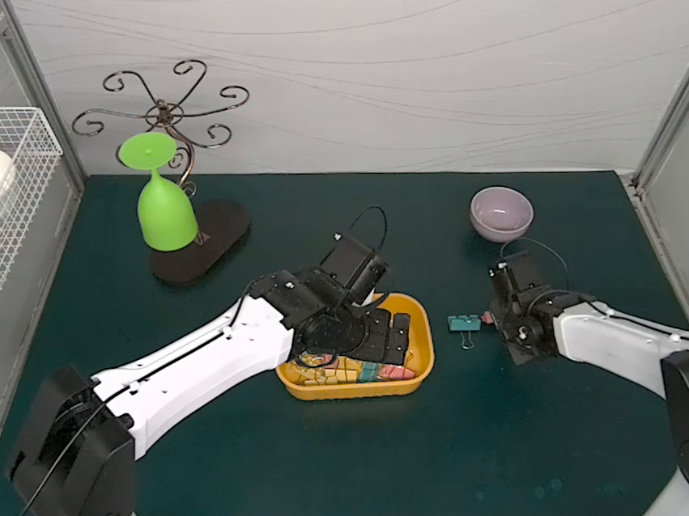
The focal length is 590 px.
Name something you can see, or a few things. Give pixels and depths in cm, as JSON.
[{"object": "black metal cup stand", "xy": [221, 226], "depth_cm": 113.9}, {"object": "green plastic wine glass", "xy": [168, 221], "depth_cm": 87.0}, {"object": "purple ceramic bowl", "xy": [500, 213], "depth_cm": 114.7}]
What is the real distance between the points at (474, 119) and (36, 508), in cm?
99.0
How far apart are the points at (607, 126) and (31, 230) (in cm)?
103.9
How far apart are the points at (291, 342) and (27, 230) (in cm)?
39.3
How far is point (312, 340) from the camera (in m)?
0.595
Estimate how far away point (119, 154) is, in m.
0.800
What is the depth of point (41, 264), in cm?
109.3
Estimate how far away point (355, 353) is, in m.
0.740
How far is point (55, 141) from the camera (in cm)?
80.9
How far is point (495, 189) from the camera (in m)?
1.151
